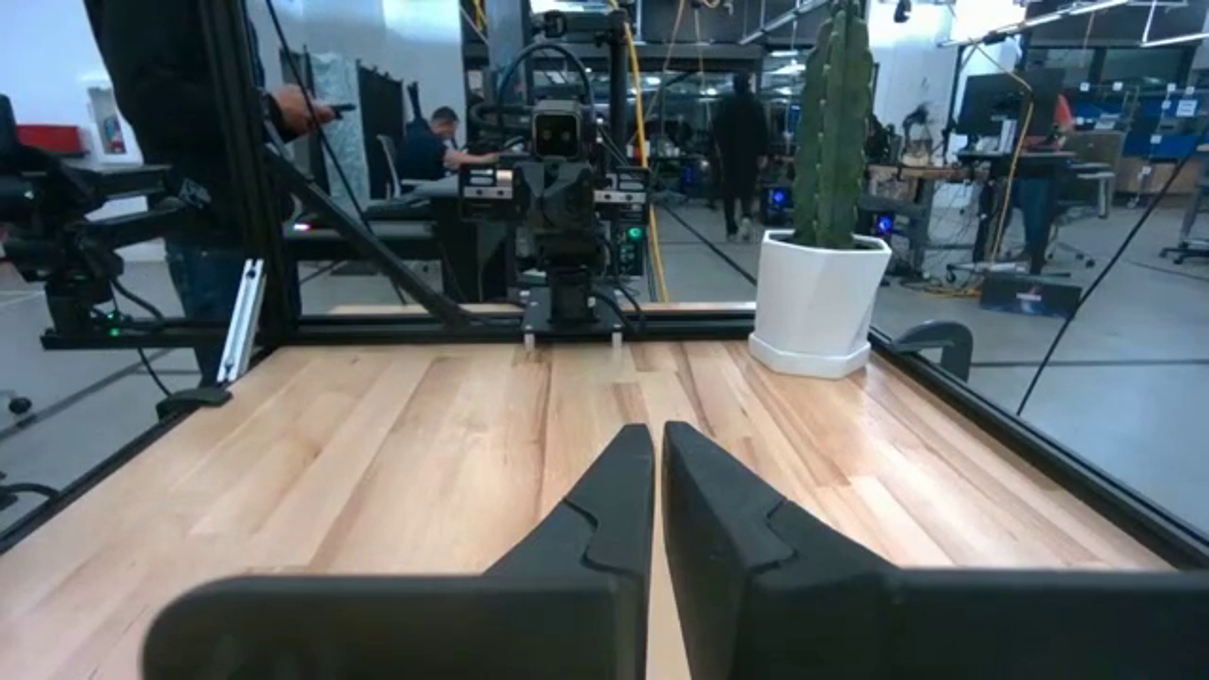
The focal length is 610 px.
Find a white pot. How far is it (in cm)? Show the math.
Location: (817, 291)
Endpoints: (811, 374), (826, 250)
Size in the image = sqrt((826 - 811)^2 + (374 - 250)^2) = 125 px
Actual size: about 13.4 cm
Depth = focal length * actual size / size in the image = 610 * 13.4 / 125 = 65.4 cm
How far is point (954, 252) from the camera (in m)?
5.078
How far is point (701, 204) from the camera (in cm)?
648.3
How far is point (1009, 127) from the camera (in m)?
4.199
